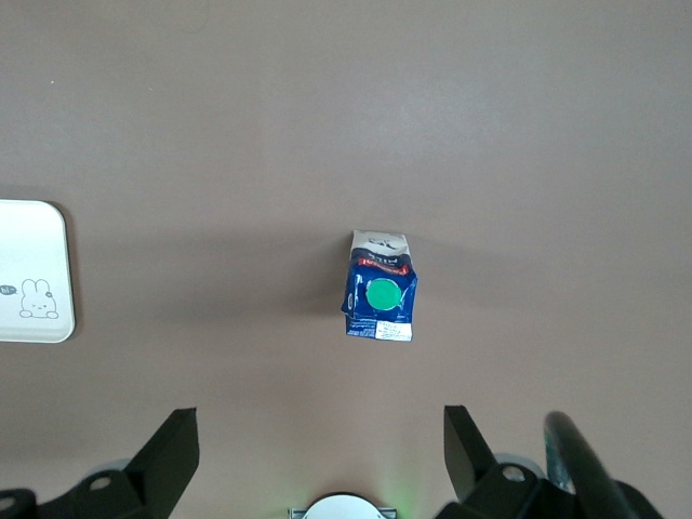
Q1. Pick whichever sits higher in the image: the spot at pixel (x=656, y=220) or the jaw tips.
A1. The spot at pixel (x=656, y=220) is higher in the image.

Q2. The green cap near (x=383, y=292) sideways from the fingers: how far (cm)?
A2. Measured sideways from the fingers, the position of the green cap near (x=383, y=292) is 4.8 centimetres to the right.

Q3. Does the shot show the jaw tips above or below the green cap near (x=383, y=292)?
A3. In the shot, the jaw tips are below the green cap near (x=383, y=292).

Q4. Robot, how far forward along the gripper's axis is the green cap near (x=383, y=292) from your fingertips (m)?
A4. The green cap near (x=383, y=292) lies ahead of the gripper tips, along the gripper axis, by 0.263 metres.

